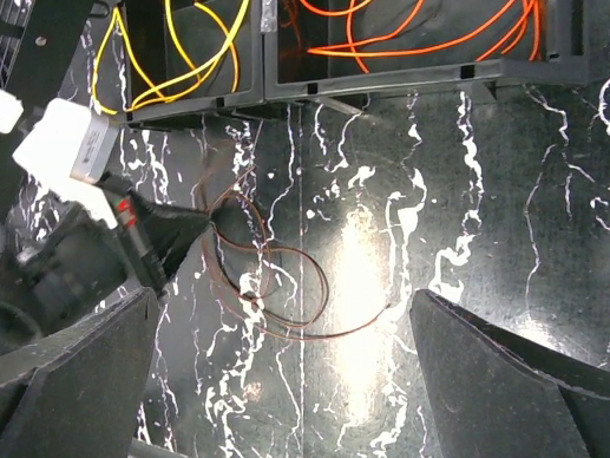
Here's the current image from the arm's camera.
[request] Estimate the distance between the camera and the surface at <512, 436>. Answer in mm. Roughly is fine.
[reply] 84
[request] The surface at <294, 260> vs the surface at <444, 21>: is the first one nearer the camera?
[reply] No
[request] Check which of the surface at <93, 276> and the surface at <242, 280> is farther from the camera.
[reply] surface at <242, 280>
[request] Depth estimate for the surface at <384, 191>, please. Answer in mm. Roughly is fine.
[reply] 349
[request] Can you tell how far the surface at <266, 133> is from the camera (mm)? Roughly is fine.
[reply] 391
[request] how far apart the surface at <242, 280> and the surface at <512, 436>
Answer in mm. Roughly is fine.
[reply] 346
